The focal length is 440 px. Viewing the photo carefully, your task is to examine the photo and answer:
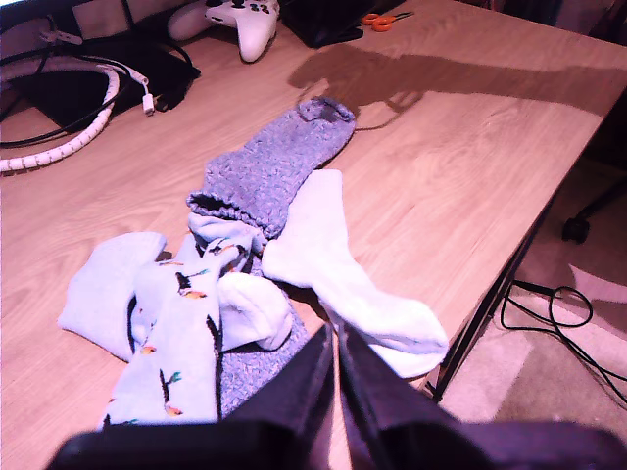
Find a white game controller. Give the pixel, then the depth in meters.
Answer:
[244, 21], 0.591 meters

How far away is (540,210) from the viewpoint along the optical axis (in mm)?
412

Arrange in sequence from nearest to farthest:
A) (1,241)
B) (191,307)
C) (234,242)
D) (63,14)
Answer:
(191,307) → (234,242) → (1,241) → (63,14)

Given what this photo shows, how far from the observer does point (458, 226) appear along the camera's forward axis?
39.7 centimetres

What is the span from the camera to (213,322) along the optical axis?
261 millimetres

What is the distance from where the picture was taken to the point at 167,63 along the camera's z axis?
0.58m

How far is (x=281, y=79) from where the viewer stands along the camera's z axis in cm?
57.3

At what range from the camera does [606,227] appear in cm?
140.2

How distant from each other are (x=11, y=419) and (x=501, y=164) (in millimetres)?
462

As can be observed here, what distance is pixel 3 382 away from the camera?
0.29m

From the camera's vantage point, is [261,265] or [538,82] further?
[538,82]

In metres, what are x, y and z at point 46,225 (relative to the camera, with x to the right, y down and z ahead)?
(-0.242, -0.013, 0.394)

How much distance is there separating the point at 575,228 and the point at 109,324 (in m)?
1.38

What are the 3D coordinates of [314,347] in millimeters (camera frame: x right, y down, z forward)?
(-1, 27, 113)

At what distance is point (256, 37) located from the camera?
588 millimetres

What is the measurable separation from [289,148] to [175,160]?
119 mm

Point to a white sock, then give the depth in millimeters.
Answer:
(343, 274), 343 millimeters

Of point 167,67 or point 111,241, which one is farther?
point 167,67

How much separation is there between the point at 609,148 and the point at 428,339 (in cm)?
161.0
